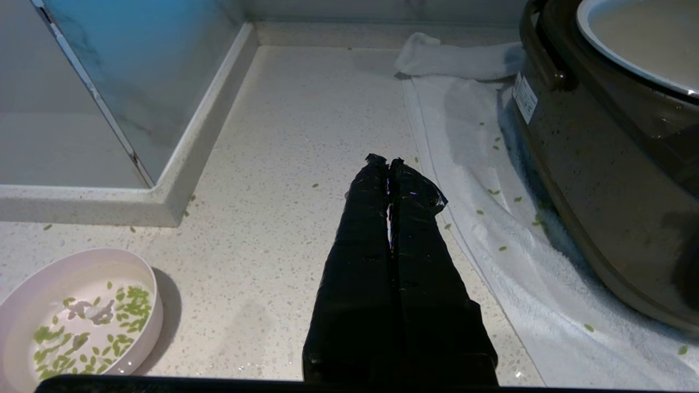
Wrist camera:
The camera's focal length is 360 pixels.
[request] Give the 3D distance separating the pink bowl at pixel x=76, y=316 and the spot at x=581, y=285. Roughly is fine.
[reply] 0.46 m.
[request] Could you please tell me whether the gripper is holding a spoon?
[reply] No, the gripper is not holding a spoon.
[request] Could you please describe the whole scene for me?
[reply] A black gripper reaches over a pale speckled countertop, with a light pink bowl holding small green pieces at the lower left. On the right, a large brown container with a pale rim sits on a white cloth. Small green bits are scattered across the counter and the cloth.
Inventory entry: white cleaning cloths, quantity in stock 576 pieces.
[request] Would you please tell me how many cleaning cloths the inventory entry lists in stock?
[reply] The entry lists 576 pieces in stock.
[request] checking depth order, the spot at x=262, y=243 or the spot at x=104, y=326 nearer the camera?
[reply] The spot at x=104, y=326.
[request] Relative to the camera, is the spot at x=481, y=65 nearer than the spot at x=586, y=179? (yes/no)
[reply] No.
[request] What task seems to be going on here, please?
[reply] Possibly gathering or transferring small green pieces.
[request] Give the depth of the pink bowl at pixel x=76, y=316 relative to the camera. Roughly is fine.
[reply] 0.30 m.
